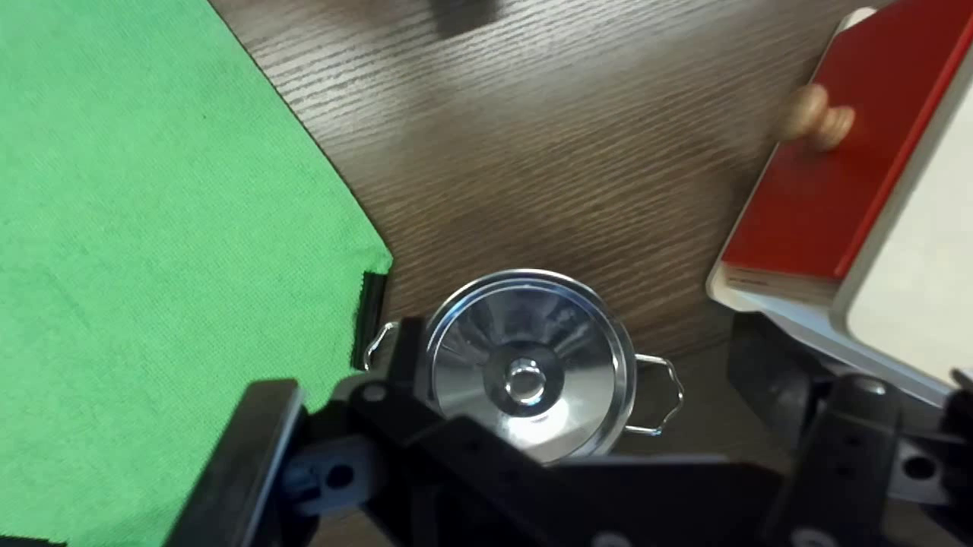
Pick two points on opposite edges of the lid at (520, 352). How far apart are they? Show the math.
True size ≈ 10.2 cm
Edge pixels: (436, 311), (632, 407)
Size in the image = √((632 − 436)² + (407 − 311)²) = 218 px
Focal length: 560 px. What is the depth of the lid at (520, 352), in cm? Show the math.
Depth = focal length × true size ÷ size in the image = 560 × 10.2 ÷ 218 = 26.2 cm
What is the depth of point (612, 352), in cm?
25.7
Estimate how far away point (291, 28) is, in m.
0.272
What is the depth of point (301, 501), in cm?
10.9
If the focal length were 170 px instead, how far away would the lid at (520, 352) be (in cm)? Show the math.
Depth = focal length × true size ÷ size in the image = 170 × 10.2 ÷ 218 = 8.0 cm
